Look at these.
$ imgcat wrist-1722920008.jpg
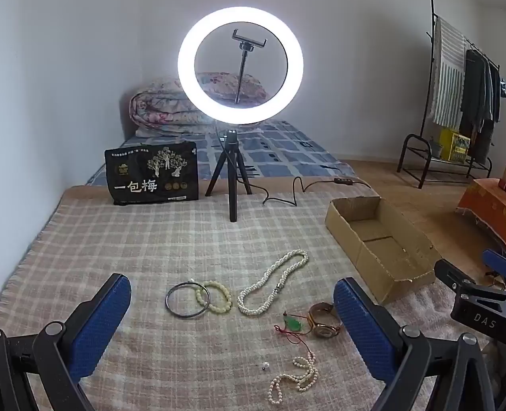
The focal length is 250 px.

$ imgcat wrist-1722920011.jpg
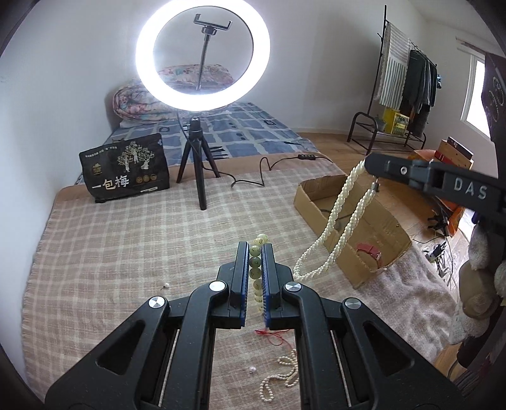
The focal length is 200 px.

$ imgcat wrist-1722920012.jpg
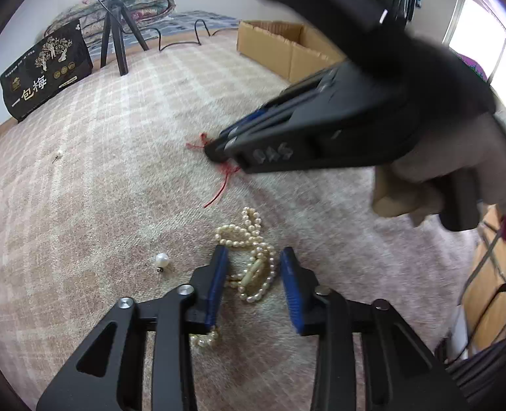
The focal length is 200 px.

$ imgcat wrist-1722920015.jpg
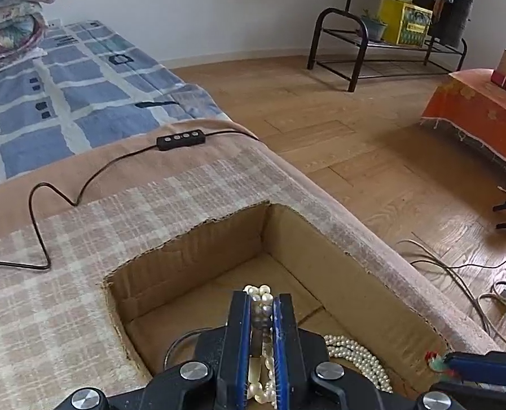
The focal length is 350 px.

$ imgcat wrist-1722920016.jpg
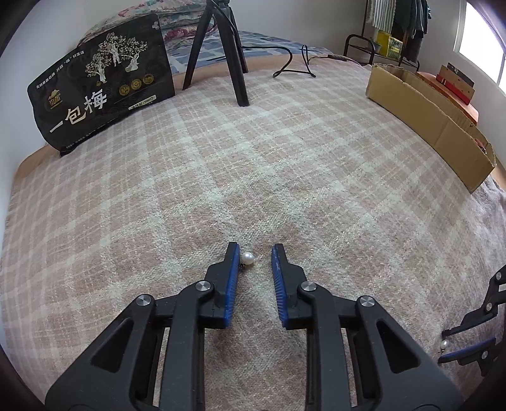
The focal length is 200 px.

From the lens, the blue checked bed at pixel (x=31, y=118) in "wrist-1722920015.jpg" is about 53.8 centimetres away.
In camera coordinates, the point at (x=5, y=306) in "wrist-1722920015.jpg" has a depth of 25.1 centimetres.
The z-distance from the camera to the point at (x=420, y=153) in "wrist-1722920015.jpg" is 126.9 centimetres.
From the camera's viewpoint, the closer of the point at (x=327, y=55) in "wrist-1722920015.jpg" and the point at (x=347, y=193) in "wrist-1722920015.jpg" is the point at (x=347, y=193) in "wrist-1722920015.jpg".
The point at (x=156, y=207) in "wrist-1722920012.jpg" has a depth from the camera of 13.2 centimetres.
